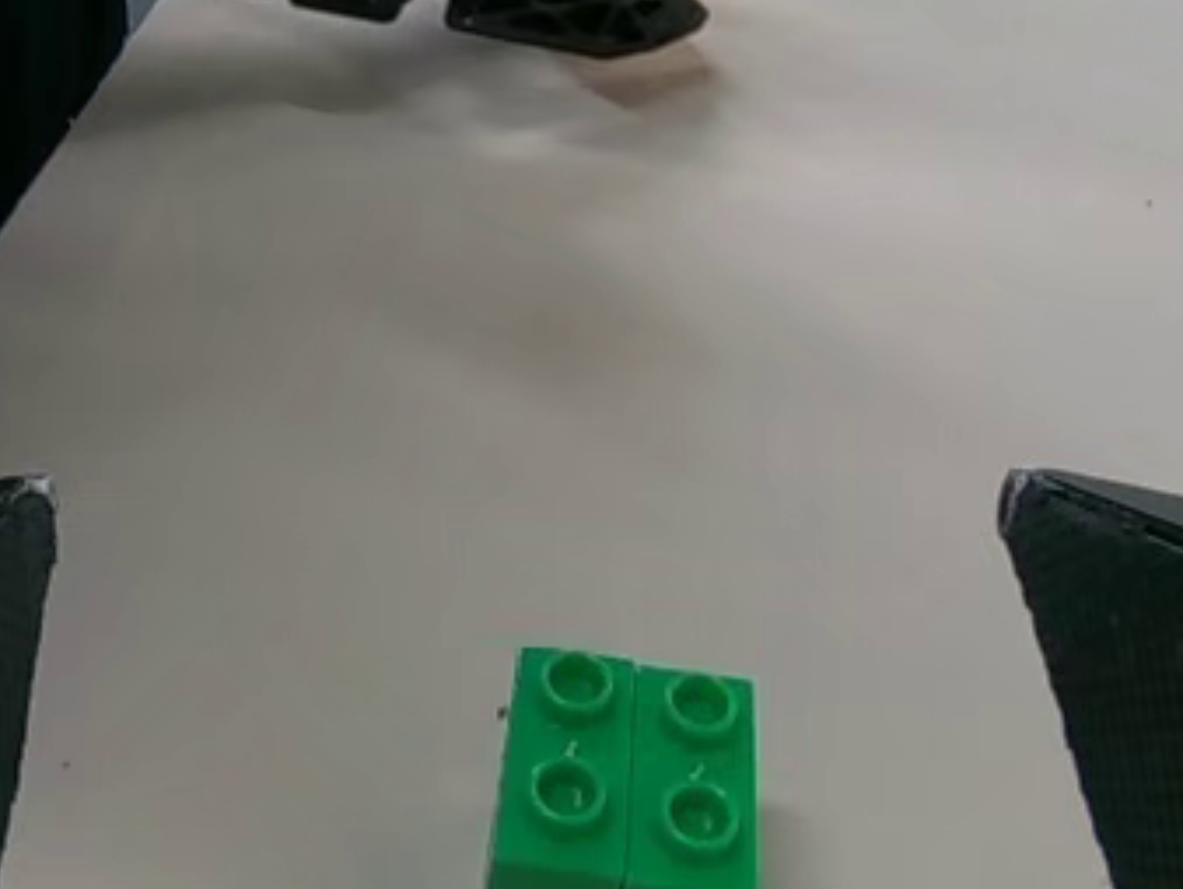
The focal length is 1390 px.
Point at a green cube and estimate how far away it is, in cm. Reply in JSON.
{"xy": [565, 778], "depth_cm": 16.1}
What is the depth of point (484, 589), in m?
0.226
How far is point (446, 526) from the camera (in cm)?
23.7
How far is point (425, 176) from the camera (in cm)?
32.1
